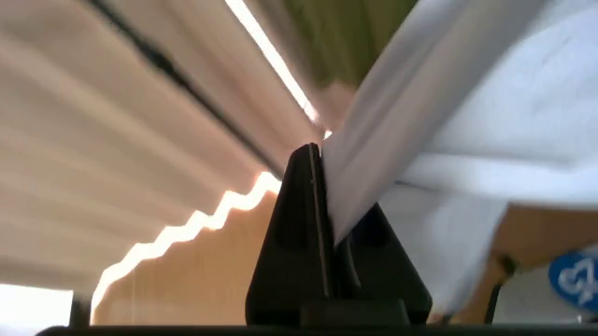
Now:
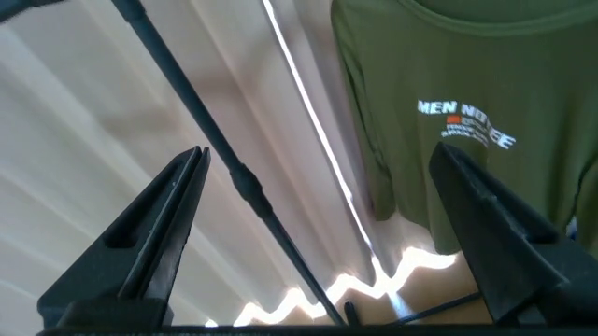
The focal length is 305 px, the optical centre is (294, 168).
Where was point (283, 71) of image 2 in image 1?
out of view
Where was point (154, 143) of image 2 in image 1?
[71, 42]
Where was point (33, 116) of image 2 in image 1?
out of view
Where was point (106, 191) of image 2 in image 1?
[45, 104]
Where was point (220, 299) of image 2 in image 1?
[197, 193]
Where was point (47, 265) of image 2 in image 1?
[22, 187]
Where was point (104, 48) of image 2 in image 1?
out of view
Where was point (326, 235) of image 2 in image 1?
[276, 115]
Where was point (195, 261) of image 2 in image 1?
[162, 161]
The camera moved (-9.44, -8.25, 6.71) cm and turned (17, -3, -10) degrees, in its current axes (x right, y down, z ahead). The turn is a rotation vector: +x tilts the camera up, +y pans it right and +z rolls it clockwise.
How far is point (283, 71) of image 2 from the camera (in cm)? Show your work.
In image 1: out of view, so can't triangulate
Depth ≈ 56.7 cm
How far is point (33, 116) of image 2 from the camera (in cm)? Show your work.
In image 1: out of view, so can't triangulate
Depth ≈ 55.7 cm
